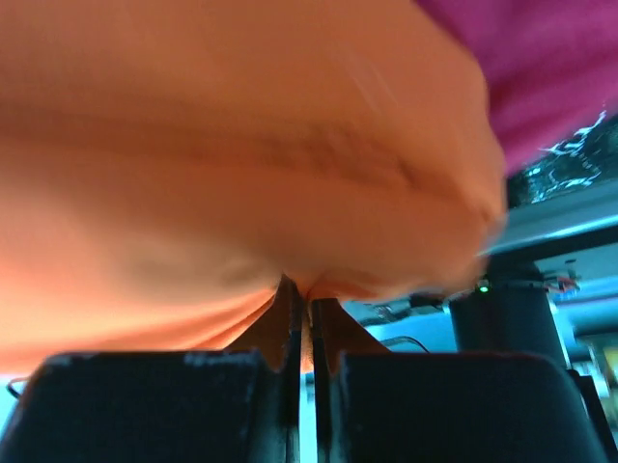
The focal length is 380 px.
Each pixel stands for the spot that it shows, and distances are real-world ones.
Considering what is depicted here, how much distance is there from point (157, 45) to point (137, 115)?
0.019 metres

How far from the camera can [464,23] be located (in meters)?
0.097

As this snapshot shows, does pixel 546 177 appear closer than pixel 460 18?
No

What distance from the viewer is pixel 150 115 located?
100 mm

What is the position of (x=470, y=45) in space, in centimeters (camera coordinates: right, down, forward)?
(4.3, -5.2, 10.2)

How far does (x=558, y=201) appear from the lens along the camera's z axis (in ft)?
0.613

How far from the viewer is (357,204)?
118 millimetres

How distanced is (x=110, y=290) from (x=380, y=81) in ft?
0.366

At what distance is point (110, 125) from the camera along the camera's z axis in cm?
10.1

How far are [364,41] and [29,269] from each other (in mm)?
124

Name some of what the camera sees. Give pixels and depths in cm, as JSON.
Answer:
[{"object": "orange t-shirt", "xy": [222, 145], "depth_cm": 10.6}, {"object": "pink t-shirt", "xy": [550, 68], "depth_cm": 10.9}]

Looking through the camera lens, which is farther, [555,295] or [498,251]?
[555,295]

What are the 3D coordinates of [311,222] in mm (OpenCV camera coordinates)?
(0, -4, 118)

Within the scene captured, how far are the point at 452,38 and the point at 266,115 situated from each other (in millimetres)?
53

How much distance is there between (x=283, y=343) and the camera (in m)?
0.084

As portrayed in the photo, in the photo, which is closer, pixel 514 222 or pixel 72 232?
pixel 72 232

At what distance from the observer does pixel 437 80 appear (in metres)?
0.103

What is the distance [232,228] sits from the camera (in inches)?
4.71
